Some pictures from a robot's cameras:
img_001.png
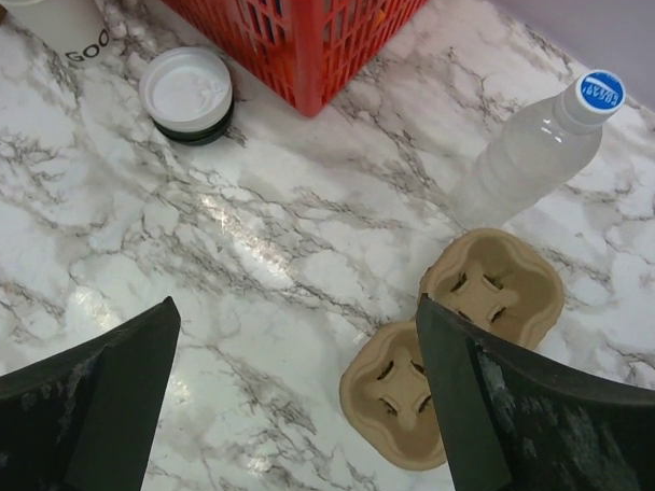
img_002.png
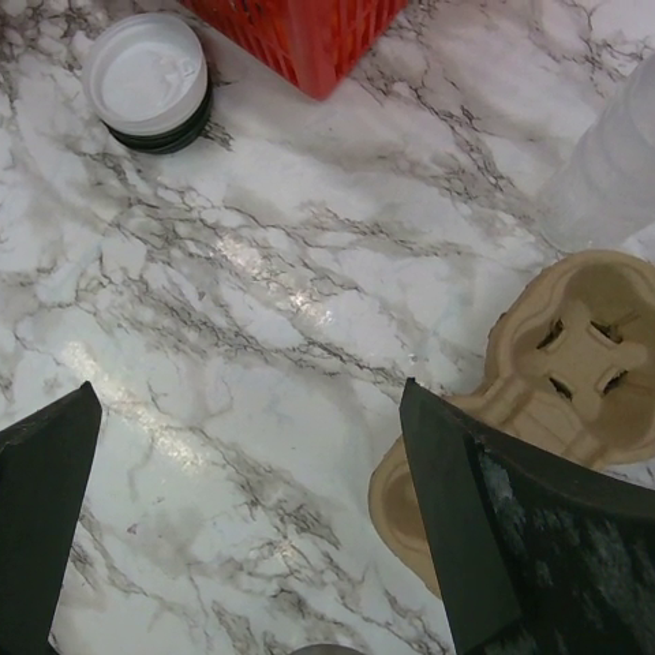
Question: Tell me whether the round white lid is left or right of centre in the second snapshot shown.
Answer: left

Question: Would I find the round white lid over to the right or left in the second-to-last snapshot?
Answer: left

